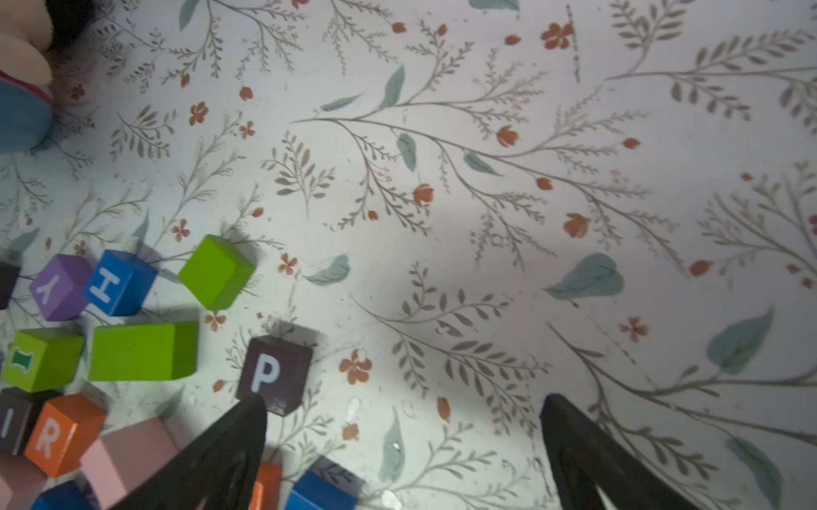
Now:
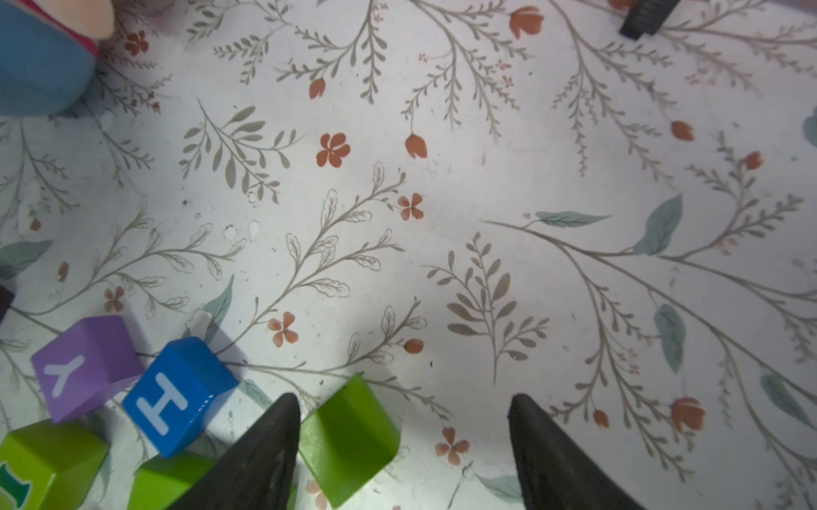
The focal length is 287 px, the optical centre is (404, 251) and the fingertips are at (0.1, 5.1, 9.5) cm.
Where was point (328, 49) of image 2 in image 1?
[189, 55]
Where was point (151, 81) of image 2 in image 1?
[88, 111]
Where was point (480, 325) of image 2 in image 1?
[295, 185]
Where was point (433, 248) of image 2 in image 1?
[263, 150]
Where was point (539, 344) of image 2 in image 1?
[331, 184]
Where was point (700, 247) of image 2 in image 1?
[417, 92]
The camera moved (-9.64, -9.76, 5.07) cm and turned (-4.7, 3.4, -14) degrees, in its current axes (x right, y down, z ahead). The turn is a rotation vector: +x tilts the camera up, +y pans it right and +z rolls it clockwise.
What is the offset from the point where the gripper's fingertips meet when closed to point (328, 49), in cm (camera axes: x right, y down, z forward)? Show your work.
In image 1: (189, 55)
Lens distortion: small
Corrected for the turn = (189, 55) rotated by (4.7, -3.4, 14) degrees = (209, -47)
Disparity in x = 209 − 328 = -119 px
Pixels from centre = 209 − 404 = -195 px
Depth = (focal length × move right − pixels from centre × move ahead) / disparity = (287 × (-9.64) − (-195) × 5.07) / (-119) = (-2766.68 − (-988.65)) / (-119) = -1778.03 / (-119) = 14.9 cm
Right of the camera ≈ -4.0 cm
Down from the camera ≈ -9.8 cm
From the fingertips = (right, down, depth) − fingertips = (-4.0, -9.8, 14.9) − (0.1, 5.1, 9.5) = (-4.1, -14.9, 5.4) cm
Between the fingers? no
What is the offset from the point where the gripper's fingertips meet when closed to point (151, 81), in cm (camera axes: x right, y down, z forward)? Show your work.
In image 1: (88, 111)
Lens distortion: small
Corrected for the turn = (88, 111) rotated by (4.7, -3.4, 14) degrees = (80, -16)
Disparity in y = -16 − 81 = -97 px
Pixels from centre = -16 − 251 = -267 px
Depth = (focal length × move down − pixels from centre × move ahead) / disparity = (287 × (-9.76) − (-267) × 5.07) / (-97) = (-2801.12 − (-1353.69)) / (-97) = -1447.43 / (-97) = 14.9 cm
Right of the camera ≈ -13.2 cm
Down from the camera ≈ -8.3 cm
From the fingertips = (right, down, depth) − fingertips = (-13.2, -8.3, 14.9) − (0.1, 5.1, 9.5) = (-13.3, -13.4, 5.4) cm
Between the fingers? no
